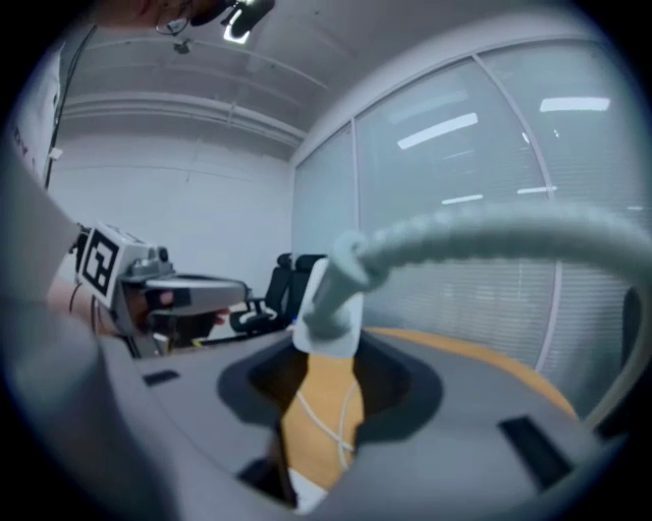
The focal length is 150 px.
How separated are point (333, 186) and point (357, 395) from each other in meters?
1.399

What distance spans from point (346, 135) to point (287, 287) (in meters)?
1.581

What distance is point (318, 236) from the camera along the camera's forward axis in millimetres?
1474

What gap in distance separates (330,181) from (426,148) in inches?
33.72

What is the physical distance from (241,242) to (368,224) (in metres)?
1.473

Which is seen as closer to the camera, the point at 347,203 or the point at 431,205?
the point at 431,205

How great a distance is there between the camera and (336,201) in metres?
1.268

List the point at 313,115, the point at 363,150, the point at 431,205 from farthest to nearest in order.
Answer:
the point at 313,115 > the point at 363,150 > the point at 431,205

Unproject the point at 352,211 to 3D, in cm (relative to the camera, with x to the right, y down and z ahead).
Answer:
(18.2, -34.8, 112.5)

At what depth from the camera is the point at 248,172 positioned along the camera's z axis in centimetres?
170.7

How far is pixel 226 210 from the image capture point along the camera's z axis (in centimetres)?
157.9

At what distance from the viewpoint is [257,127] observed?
1.435 metres

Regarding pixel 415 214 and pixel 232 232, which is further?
pixel 232 232

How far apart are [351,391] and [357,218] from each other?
99.6cm

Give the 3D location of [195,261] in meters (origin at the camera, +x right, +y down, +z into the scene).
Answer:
(-1.484, 0.044, 1.384)

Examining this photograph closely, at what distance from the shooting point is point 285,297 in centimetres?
156.9

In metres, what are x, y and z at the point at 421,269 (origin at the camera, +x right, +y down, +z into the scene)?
(0.486, 0.064, 0.736)

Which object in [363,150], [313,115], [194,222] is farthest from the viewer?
[313,115]

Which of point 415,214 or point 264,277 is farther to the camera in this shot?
point 264,277

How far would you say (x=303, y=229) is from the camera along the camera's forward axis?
170.4 cm

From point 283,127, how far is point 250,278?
6.368ft

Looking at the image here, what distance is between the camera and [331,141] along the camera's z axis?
1326 mm

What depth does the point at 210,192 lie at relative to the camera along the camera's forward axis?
1464 mm
